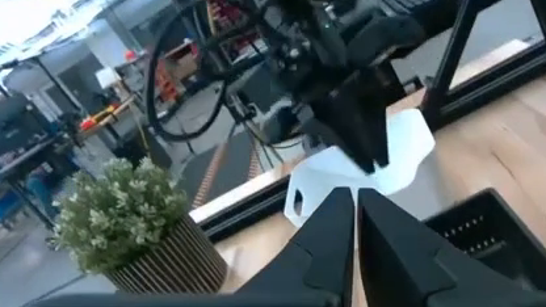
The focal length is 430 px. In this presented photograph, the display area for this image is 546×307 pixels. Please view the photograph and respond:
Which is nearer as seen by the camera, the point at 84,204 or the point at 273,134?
the point at 273,134

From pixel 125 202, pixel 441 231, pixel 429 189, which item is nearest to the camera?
pixel 441 231

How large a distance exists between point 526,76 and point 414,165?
0.289 metres

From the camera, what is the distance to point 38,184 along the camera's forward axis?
14.093ft

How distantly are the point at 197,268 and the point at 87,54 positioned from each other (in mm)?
4924

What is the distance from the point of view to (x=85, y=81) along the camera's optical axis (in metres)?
4.981

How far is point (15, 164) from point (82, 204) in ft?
13.159

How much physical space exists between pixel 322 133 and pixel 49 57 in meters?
5.257

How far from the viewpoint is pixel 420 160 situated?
46.1cm

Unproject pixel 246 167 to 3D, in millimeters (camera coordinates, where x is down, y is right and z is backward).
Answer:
(99, -191, -3222)

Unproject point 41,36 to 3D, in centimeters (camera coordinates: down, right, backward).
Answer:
(-129.8, -252.9, -485.1)

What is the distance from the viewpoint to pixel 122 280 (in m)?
0.587

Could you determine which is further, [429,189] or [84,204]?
[84,204]

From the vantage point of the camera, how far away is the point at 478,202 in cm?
37.3

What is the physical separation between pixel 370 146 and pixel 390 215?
0.275 m

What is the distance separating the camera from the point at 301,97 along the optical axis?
0.348 metres

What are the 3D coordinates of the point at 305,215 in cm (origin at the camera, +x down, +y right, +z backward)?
(8.2, 4.4, -56.6)

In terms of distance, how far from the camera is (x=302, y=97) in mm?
348

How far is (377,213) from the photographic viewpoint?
0.287 feet

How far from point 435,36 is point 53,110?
4.730 m

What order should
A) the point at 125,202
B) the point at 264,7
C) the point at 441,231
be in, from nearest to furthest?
1. the point at 264,7
2. the point at 441,231
3. the point at 125,202

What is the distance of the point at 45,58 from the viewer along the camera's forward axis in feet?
15.951
